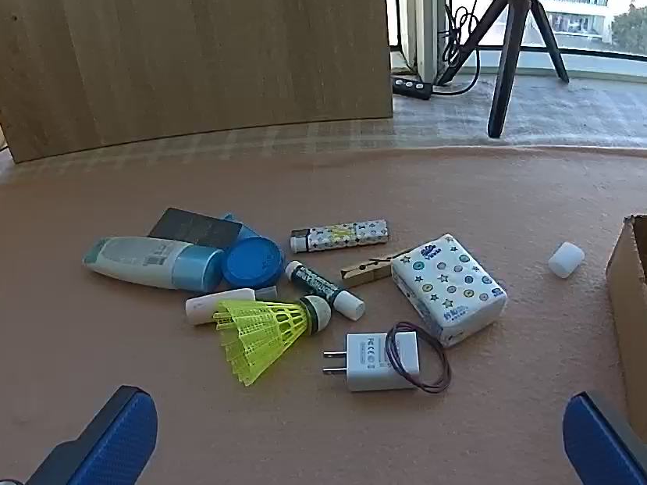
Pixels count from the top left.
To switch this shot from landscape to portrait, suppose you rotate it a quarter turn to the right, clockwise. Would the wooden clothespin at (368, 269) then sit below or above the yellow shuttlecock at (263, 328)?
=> Below
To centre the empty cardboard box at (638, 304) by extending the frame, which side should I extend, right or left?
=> Right
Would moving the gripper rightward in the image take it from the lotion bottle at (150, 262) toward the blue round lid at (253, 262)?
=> Yes
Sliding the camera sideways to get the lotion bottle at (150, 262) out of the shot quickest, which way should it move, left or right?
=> Right
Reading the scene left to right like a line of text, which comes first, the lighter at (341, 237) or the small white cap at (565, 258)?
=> The lighter
